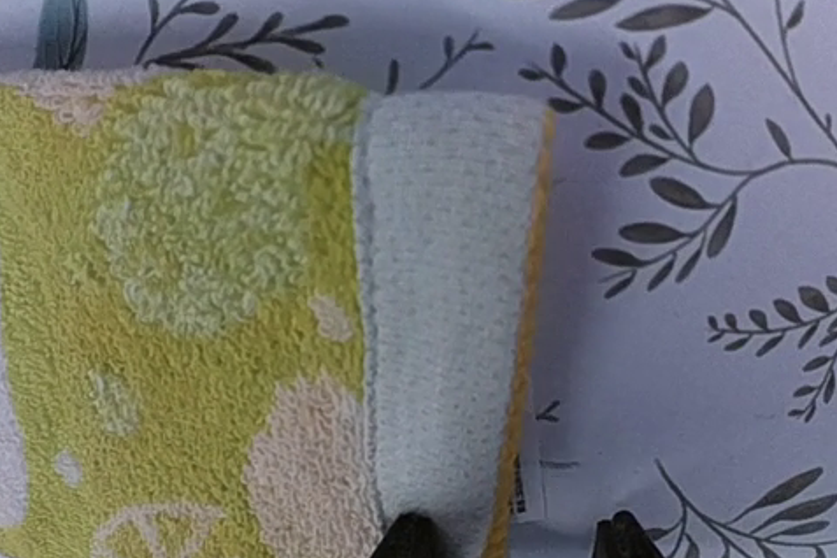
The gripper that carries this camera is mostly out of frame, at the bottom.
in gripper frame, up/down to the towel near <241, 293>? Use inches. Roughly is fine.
Up 2 in
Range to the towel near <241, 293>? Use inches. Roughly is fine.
3 in
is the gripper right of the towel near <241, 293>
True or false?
True
